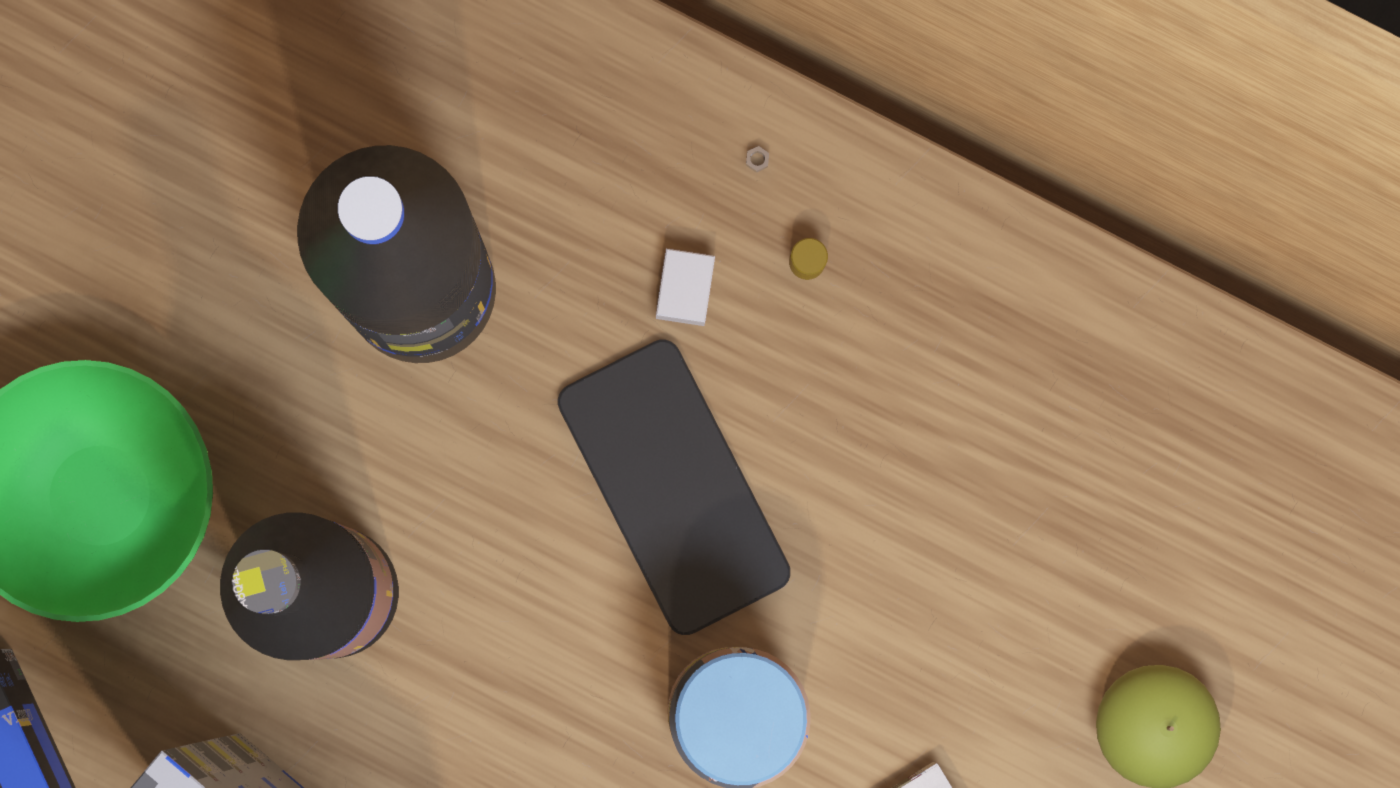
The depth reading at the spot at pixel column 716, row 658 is 1.51 m.
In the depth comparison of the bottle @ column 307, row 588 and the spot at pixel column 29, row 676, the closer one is the bottle @ column 307, row 588.
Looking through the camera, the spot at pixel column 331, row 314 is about 1.67 m away.
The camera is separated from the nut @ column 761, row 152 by 1.68 m.
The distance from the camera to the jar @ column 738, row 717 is 1.51 m.
